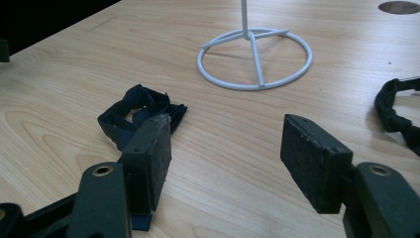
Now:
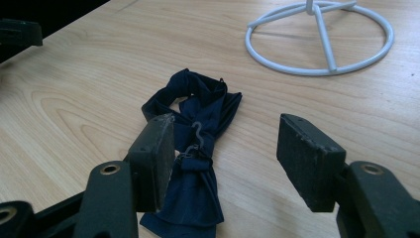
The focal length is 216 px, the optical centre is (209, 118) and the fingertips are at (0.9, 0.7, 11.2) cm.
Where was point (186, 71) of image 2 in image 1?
[139, 87]
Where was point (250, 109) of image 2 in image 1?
[193, 118]
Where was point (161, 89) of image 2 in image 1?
[118, 102]
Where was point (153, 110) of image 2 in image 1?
[109, 120]
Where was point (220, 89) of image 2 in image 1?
[164, 102]
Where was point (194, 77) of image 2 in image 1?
[145, 92]
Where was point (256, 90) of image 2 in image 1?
[200, 102]
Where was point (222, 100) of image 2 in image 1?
[164, 111]
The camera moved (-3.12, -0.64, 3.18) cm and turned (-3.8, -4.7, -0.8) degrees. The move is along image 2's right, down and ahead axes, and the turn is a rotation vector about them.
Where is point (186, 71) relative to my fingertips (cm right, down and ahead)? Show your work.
Same point in image 1: (139, 87)
Lens distortion: small
With the camera's turn undone = (139, 87) rotated by (3.8, 4.7, 0.8) degrees = (158, 72)
Parallax in x = 158 − 186 = -28 px
Pixels from centre = 158 − 209 = -51 px
Depth = (focal length × move right − pixels from centre × move ahead) / parallax = (216 × (-3.12) − (-51) × 3.18) / (-28) = (-673.92 − (-162.18)) / (-28) = -511.74 / (-28) = 18.3 cm
Right of the camera = (x − centre x) × depth / focal length = (186 − 209) × 18.3 / 216 = -1.9 cm
Down from the camera = (y − centre y) × depth / focal length = (71 − 118) × 18.3 / 216 = -4.0 cm
Offset = (right, down, depth) − fingertips = (-1.9, -4.0, 18.3) − (0.9, 0.7, 11.2) = (-2.8, -4.7, 7.1) cm
Between the fingers? no
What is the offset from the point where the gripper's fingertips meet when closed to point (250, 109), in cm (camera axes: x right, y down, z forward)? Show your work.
Same point in image 1: (193, 118)
Lens distortion: small
With the camera's turn undone = (193, 118) rotated by (3.8, 4.7, 0.8) degrees = (211, 104)
Parallax in x = 211 − 250 = -39 px
Pixels from centre = 211 − 209 = 2 px
Depth = (focal length × move right − pixels from centre × move ahead) / parallax = (216 × (-3.12) − 2 × 3.18) / (-39) = (-673.92 − 6.36) / (-39) = -680.28 / (-39) = 17.4 cm
Right of the camera = (x − centre x) × depth / focal length = (250 − 209) × 17.4 / 216 = 3.3 cm
Down from the camera = (y − centre y) × depth / focal length = (109 − 118) × 17.4 / 216 = -0.7 cm
Offset = (right, down, depth) − fingertips = (3.3, -0.7, 17.4) − (0.9, 0.7, 11.2) = (2.4, -1.4, 6.2) cm
Between the fingers? no
